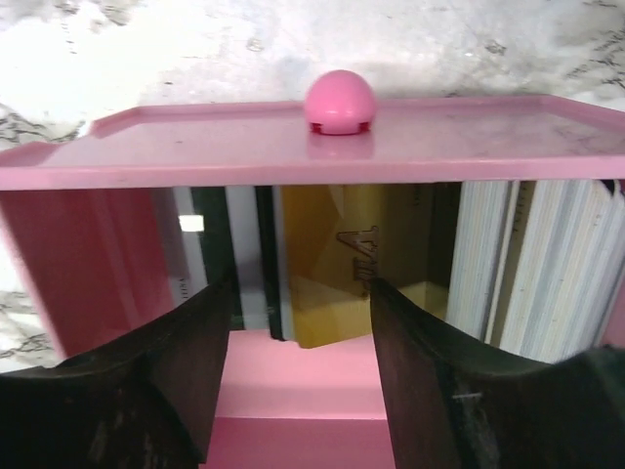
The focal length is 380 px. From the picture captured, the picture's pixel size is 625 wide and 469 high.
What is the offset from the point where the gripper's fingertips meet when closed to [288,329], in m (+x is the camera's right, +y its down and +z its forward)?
(-0.005, 0.017, 0.003)

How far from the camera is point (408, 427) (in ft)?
0.29

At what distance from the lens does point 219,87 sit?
13.4 centimetres

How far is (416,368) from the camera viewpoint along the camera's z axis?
81mm

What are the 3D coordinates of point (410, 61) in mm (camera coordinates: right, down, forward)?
(32, -59, 128)

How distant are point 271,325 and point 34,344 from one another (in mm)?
138

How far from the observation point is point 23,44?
0.13 meters

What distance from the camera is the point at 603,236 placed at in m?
0.09

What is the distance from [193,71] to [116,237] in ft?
0.20

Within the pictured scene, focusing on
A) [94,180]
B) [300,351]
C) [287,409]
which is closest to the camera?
[94,180]

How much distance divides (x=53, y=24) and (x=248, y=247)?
9.9 cm

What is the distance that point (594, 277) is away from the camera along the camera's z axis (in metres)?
0.09

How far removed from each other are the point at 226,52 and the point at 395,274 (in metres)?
0.10

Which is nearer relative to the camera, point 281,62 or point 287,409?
point 281,62

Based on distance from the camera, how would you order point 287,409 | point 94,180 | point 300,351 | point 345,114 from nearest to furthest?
1. point 94,180
2. point 345,114
3. point 300,351
4. point 287,409

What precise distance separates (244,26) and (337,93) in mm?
55

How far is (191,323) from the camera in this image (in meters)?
0.10

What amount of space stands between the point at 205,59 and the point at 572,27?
0.12m

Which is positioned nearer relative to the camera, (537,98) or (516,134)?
(516,134)

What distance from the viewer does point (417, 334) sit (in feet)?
0.29

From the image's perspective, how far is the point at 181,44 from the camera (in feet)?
0.42

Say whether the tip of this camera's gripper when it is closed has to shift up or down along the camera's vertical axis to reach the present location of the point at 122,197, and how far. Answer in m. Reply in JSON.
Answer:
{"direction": "up", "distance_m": 0.032}

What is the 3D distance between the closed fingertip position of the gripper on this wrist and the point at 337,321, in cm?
2.0

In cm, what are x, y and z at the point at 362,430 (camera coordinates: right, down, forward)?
(2.5, 10.1, 19.9)

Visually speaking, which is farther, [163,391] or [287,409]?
[287,409]

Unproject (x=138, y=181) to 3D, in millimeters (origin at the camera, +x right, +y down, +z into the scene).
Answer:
(-32, -10, 69)

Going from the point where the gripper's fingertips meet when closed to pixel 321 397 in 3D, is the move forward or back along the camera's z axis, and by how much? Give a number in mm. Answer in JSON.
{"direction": "forward", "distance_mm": 58}
